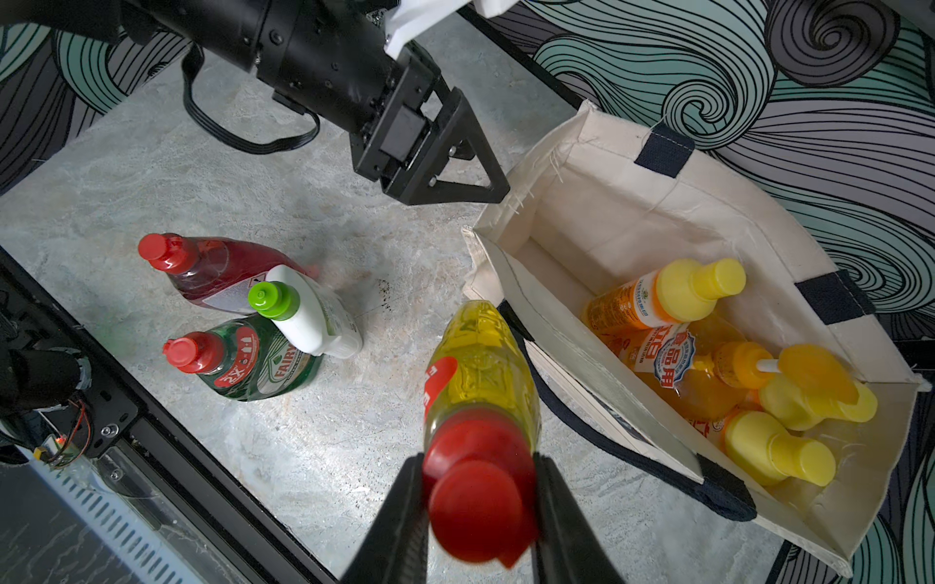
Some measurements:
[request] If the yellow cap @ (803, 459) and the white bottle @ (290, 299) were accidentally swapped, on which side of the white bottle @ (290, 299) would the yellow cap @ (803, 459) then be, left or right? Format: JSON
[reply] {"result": "left"}
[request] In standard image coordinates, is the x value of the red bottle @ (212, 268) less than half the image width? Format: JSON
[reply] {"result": "yes"}
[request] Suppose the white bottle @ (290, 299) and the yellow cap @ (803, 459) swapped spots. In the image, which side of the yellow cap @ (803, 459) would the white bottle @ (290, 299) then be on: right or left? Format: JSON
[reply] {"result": "right"}
